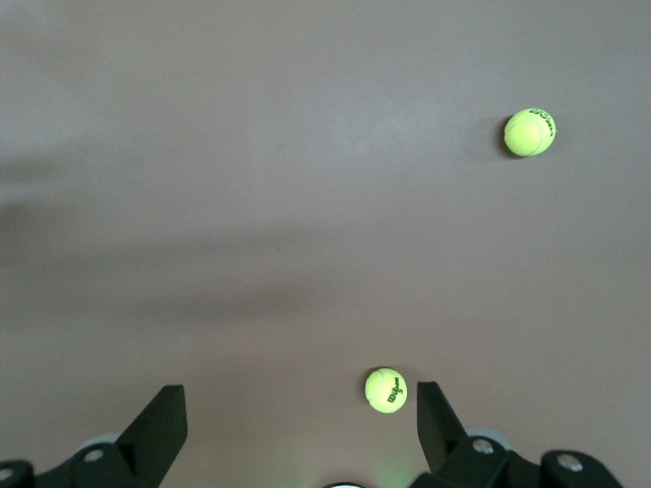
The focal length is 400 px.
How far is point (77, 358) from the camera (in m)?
0.671
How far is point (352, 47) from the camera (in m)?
0.580
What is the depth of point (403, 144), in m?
0.608
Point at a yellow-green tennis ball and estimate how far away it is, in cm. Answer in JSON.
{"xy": [530, 131], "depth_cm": 54.8}
